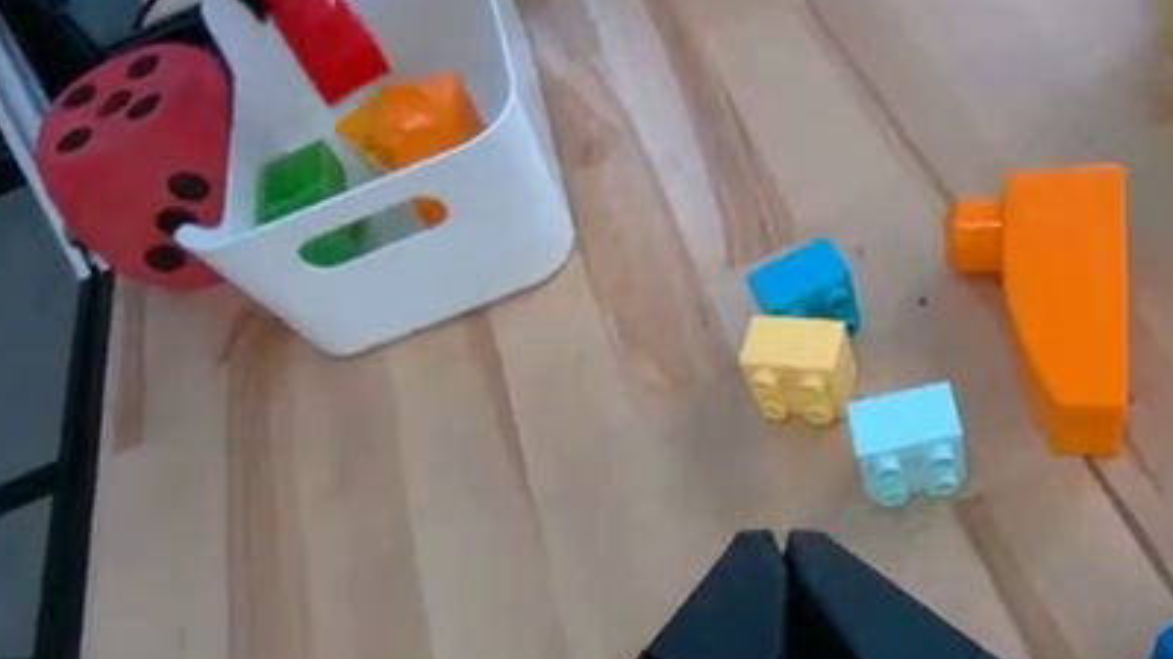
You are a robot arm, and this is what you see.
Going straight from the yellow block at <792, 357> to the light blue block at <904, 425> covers 4.5 centimeters.
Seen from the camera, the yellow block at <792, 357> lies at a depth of 31.0 centimeters.
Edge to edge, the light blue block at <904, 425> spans 3.2 centimeters.
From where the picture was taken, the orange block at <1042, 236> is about 30.8 centimeters away.
